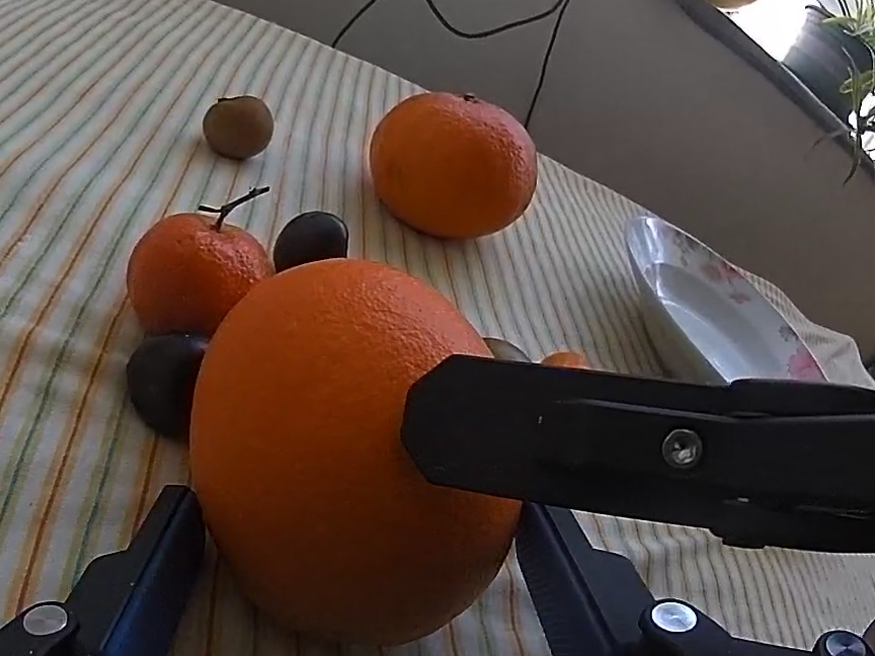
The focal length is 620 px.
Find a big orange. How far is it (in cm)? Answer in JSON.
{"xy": [345, 447], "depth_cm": 9.2}
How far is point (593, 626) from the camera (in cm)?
7.5
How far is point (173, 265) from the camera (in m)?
0.141
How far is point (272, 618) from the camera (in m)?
0.107
